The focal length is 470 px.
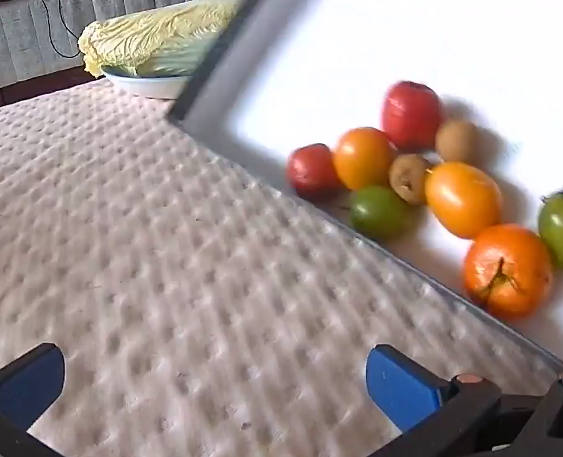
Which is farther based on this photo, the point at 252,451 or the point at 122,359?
the point at 122,359

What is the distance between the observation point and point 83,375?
0.633 feet

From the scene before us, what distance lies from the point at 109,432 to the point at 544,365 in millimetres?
189

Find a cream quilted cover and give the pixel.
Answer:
(93,236)

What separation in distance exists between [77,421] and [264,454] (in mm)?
80

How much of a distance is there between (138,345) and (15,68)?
1.733 meters

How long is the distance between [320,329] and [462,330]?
69 millimetres

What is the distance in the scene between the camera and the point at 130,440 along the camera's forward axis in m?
0.164

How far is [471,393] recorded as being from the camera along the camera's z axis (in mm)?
91

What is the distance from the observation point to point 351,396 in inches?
7.05

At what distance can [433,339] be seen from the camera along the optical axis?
20.3 centimetres

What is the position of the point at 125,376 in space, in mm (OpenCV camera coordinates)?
(-69, 67, 194)

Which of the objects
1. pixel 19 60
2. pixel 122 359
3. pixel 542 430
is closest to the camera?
pixel 542 430

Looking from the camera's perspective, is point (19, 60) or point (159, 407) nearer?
point (159, 407)

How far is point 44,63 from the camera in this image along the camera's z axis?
1534 mm

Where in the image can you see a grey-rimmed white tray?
(268, 30)

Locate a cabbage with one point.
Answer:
[155,39]

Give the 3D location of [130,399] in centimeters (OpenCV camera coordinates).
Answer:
(-6.3, 7.3, 18.2)

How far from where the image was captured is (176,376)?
193mm

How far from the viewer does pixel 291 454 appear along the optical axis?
157 millimetres
